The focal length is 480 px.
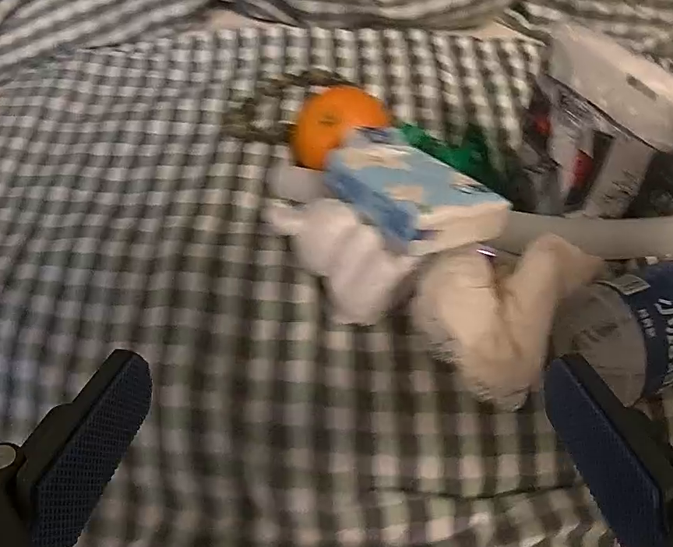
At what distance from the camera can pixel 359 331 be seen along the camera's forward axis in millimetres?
228

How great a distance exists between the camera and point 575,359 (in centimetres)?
10.4

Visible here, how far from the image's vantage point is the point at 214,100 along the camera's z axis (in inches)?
12.28

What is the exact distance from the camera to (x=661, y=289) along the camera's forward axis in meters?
0.174

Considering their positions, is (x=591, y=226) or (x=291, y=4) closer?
(x=591, y=226)

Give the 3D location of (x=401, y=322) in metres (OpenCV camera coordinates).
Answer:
(0.031, 0.024, 0.230)

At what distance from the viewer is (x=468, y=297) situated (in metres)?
0.184

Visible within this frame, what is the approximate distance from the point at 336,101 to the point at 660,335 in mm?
203

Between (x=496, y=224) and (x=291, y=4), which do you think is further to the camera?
(x=291, y=4)

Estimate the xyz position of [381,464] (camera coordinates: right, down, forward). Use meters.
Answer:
(0.019, 0.082, 0.196)

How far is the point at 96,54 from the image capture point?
327 millimetres

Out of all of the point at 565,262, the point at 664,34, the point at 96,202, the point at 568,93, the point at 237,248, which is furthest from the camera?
the point at 664,34

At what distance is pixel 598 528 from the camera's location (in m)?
0.173

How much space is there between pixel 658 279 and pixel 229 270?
0.678 feet

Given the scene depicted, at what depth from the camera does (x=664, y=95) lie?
149 mm

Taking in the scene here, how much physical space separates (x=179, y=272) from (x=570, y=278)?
0.189 m

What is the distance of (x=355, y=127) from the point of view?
0.795 ft

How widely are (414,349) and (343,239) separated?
0.062 metres

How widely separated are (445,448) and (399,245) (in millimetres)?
91

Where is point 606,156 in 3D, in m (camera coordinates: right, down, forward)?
(0.121, -0.050, 0.187)

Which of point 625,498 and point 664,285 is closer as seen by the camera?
point 625,498

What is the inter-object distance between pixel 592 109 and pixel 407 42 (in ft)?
0.691

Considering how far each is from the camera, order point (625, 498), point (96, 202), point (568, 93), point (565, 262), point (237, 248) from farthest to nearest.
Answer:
1. point (96, 202)
2. point (237, 248)
3. point (565, 262)
4. point (568, 93)
5. point (625, 498)
